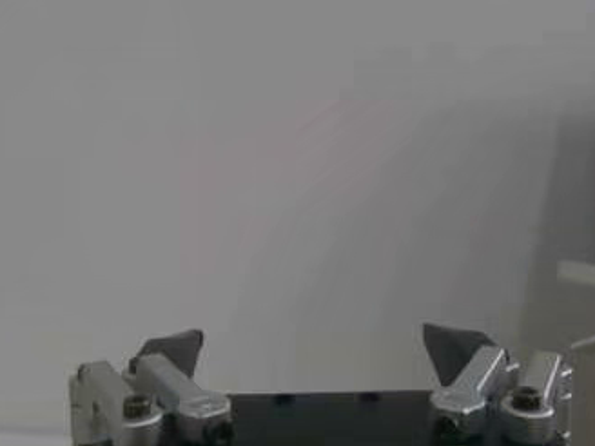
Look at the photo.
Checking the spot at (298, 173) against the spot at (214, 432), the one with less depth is the spot at (214, 432).
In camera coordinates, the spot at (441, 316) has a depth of 62.6 centimeters.
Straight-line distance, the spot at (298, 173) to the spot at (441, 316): 21.5 centimeters.
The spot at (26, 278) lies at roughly 49.7 centimeters from the camera.
